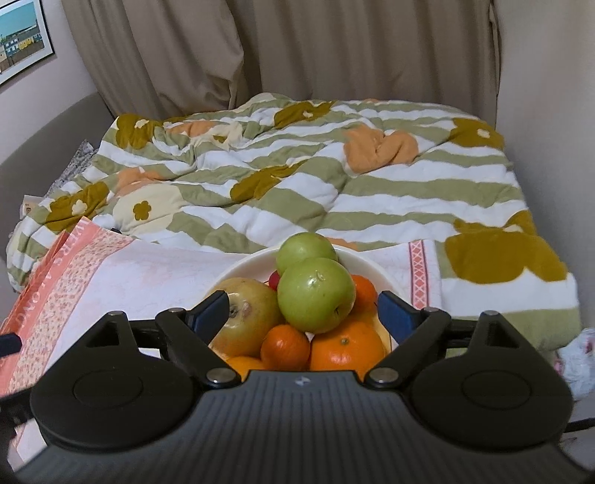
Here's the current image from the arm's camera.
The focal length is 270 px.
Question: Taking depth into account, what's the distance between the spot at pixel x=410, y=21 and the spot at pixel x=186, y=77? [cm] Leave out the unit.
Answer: 106.3

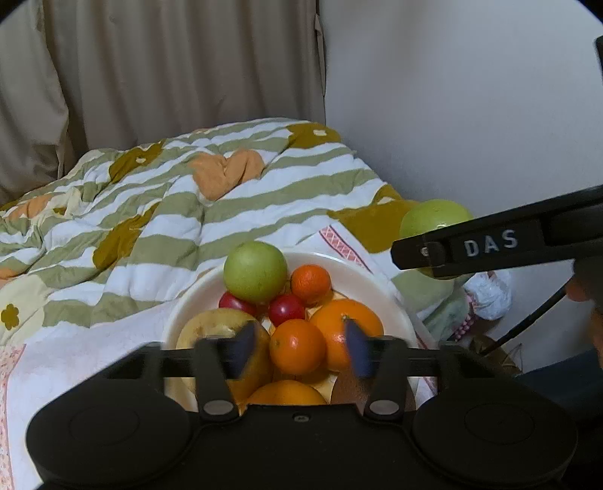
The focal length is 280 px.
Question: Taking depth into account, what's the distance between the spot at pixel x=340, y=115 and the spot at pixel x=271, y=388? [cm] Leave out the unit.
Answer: 114.7

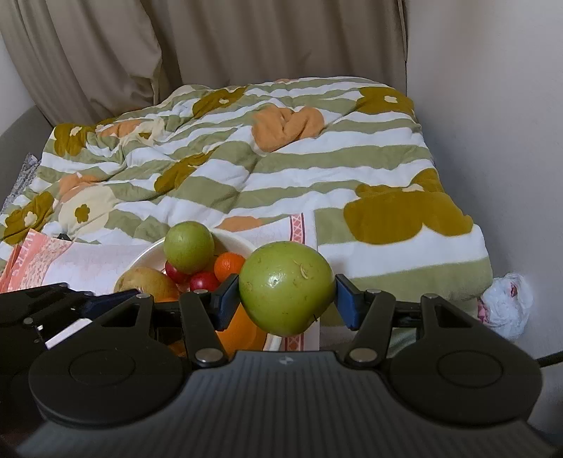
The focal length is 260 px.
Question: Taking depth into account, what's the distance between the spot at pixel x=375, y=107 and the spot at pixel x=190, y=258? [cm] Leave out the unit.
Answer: 77.1

